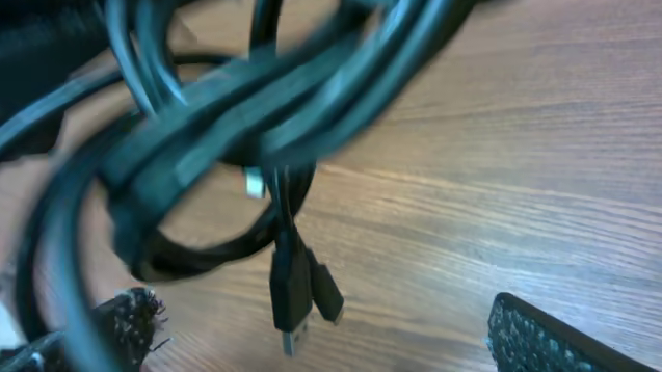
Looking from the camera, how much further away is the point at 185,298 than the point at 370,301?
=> Roughly 121 mm farther from the camera.
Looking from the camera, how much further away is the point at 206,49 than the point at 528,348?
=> Roughly 867 mm farther from the camera.
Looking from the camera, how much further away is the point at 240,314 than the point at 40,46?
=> Roughly 352 mm farther from the camera.
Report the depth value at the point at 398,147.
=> Roughly 460 mm from the viewpoint.
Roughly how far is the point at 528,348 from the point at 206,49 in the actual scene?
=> My estimate is 1045 mm.
